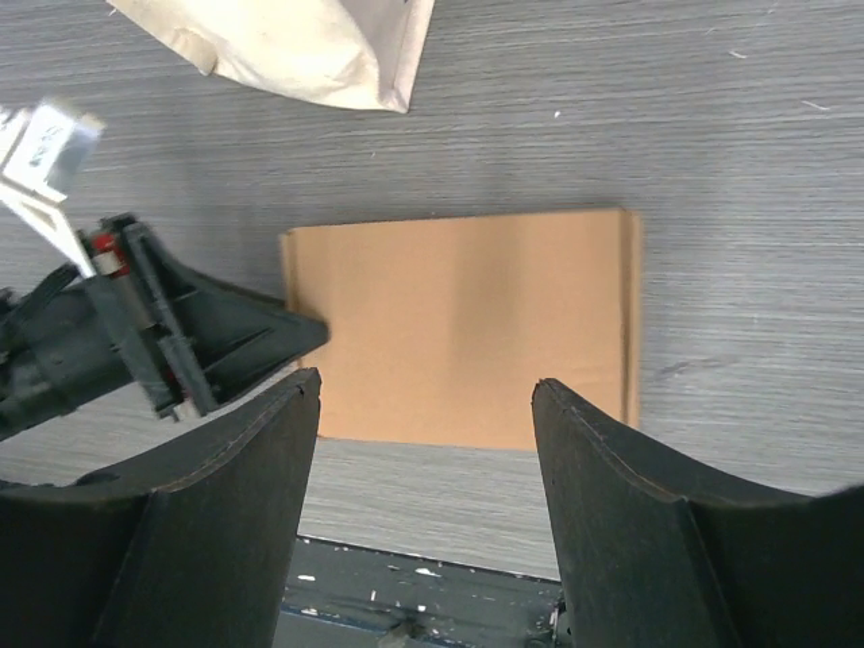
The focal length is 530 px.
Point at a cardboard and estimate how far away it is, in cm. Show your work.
Position in the image: (451, 313)
Edge pixels: (329, 342), (639, 325)
Size in pixels = √((639 - 329)² + (342 - 325)²) = 310 px
Actual size ≈ 18.2 cm
Depth = focal length · actual size / size in pixels = 530 · 18.2 / 310 = 31.1 cm
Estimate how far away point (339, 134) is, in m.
0.335
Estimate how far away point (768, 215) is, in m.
0.283
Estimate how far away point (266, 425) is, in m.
0.104
